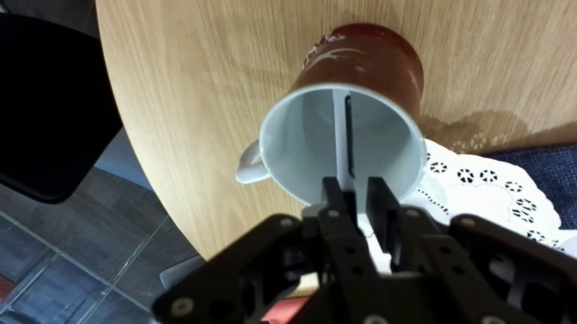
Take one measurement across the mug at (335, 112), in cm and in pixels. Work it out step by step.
Real size ≈ 7.3 cm
Opposite edges: (285, 96), (424, 141)
Apparent size = √((424 - 285)² + (141 - 96)²) = 146 px
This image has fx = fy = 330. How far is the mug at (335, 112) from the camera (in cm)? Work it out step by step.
Distance from the camera = focal length × real size / apparent size = 330 × 7.3 / 146 = 16.5 cm
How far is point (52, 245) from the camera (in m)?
2.679
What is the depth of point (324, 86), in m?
0.161
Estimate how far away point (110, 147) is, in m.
0.855
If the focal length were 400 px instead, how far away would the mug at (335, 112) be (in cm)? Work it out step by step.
Distance from the camera = focal length × real size / apparent size = 400 × 7.3 / 146 = 20.0 cm
